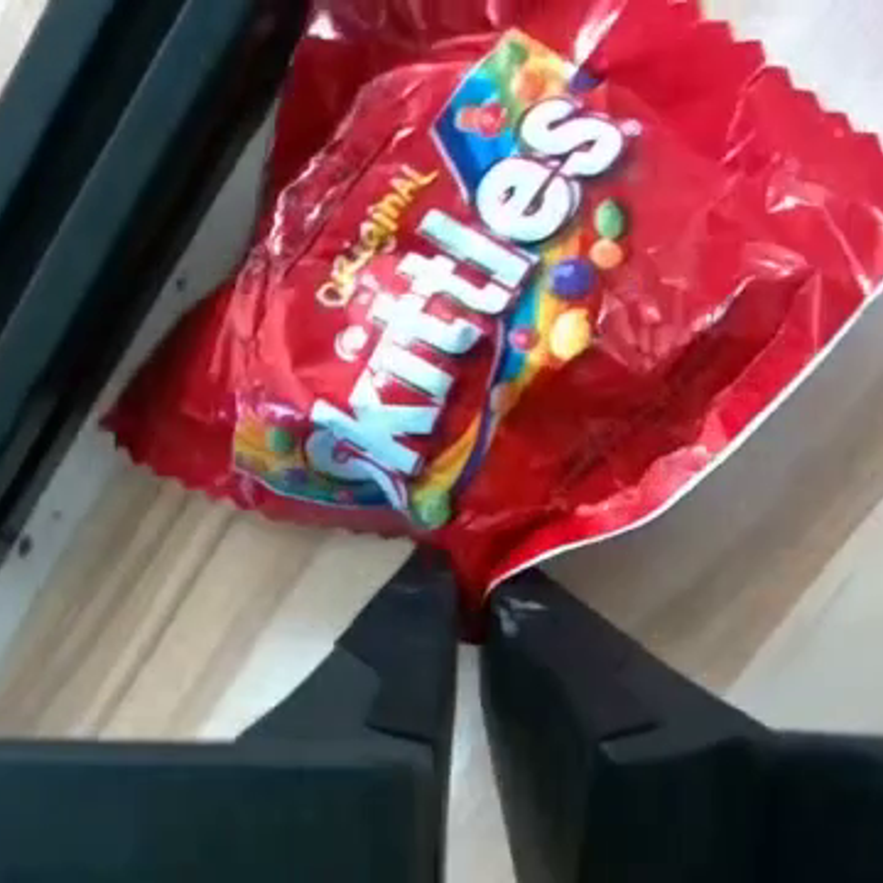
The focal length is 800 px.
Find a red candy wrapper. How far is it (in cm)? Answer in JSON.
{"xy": [584, 231], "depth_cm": 8.5}
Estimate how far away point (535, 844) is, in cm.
7.5
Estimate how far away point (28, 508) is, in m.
0.108
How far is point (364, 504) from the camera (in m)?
0.095
